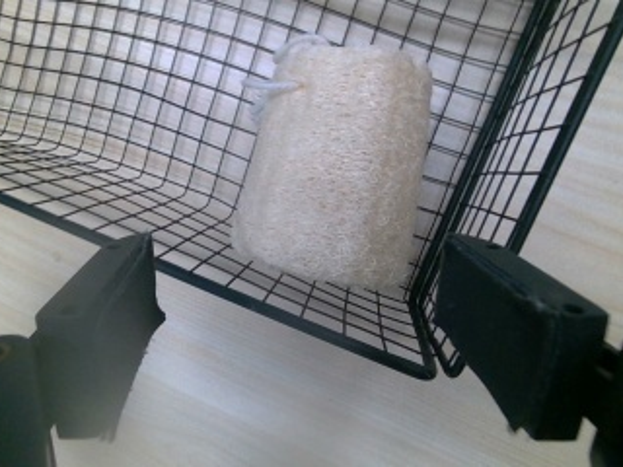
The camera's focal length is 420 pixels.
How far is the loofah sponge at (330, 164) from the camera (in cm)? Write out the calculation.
Actual span ~ 7.6 cm
Edge pixels: (314, 279), (347, 47)
Apparent span = sqrt((347 - 314)**2 + (279 - 47)**2) = 234 px
Depth = focal length * actual span / apparent span = 420 * 7.6 / 234 = 13.6 cm
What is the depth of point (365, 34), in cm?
18.7
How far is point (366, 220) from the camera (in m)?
0.134
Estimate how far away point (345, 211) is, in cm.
13.4
